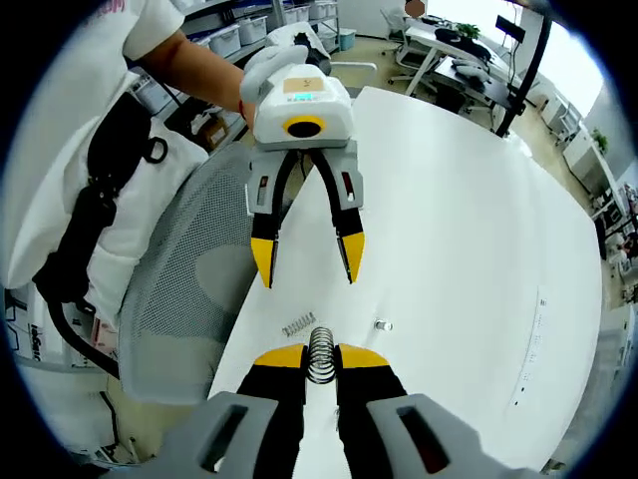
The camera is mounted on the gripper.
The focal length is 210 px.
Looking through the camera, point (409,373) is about 26.4 centimeters away.
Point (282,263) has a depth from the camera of 33.7 centimeters.
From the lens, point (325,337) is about 12.2 centimeters away.
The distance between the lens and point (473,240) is 32.4 centimeters.
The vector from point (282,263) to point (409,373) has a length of 27.1 centimeters.
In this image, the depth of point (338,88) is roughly 11.0 centimeters.
